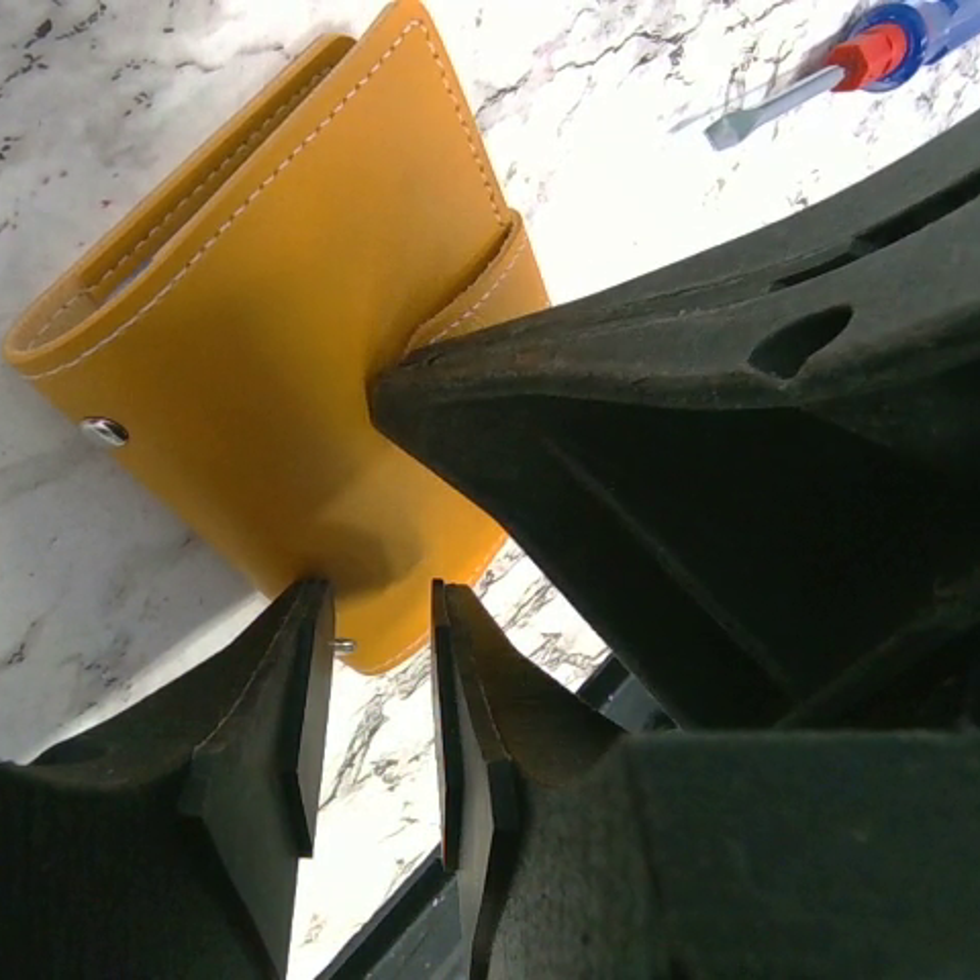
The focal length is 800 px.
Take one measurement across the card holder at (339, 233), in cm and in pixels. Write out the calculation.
True size ≈ 7.7 cm
Opposite edges: (184, 515), (500, 199)
Size in the image = sqrt((500 - 184)^2 + (515 - 199)^2) = 447 px
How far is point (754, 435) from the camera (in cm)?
8.7
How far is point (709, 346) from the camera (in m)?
0.082
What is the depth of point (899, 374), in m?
0.060
